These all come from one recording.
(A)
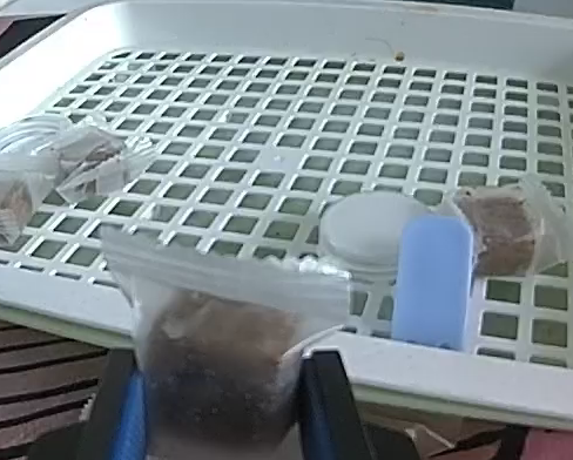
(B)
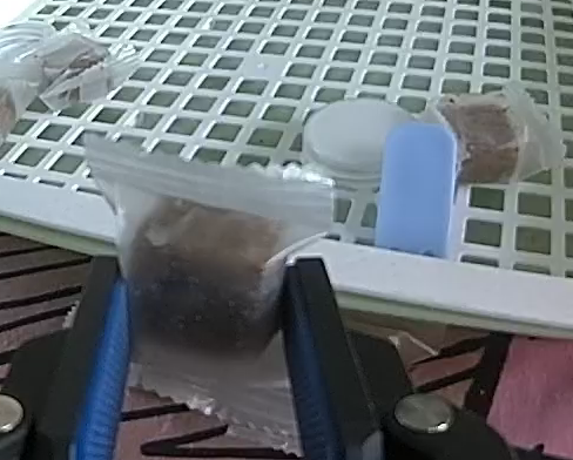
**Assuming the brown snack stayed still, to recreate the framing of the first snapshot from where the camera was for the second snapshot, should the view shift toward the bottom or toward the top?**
Toward the top.

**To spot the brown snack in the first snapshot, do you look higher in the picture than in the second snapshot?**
No.

